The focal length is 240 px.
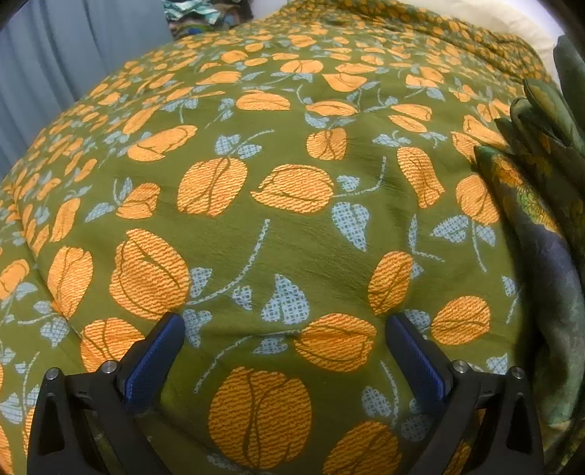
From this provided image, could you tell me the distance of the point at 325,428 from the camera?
6.9 centimetres

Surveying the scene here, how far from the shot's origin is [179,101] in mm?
180

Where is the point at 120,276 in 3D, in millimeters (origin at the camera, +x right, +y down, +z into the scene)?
(-83, 18, 93)

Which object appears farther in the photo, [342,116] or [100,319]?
[342,116]

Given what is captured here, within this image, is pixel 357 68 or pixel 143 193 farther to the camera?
pixel 357 68

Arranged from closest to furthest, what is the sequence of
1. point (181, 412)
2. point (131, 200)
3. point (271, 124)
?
point (181, 412)
point (131, 200)
point (271, 124)

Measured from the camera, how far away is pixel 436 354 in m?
0.067

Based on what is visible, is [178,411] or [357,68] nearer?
[178,411]

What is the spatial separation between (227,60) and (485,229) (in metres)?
0.367

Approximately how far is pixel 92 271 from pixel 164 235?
4.9 centimetres

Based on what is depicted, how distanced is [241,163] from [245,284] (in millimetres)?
65

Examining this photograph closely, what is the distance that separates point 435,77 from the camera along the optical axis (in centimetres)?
20.5

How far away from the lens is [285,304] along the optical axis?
93 mm

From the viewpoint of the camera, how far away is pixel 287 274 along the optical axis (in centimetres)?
9.8

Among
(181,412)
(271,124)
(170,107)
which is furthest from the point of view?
(170,107)

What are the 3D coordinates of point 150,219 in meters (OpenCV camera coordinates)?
(-0.072, -0.010, 0.106)

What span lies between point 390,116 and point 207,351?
0.186m

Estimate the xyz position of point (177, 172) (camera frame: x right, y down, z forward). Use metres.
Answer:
(-0.065, -0.038, 0.123)

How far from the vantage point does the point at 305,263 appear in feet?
0.327

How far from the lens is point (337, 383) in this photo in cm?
8.0

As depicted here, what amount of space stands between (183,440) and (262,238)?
9.7cm

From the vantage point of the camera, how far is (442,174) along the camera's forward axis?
117 millimetres

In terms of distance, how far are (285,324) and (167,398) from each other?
6.3 cm
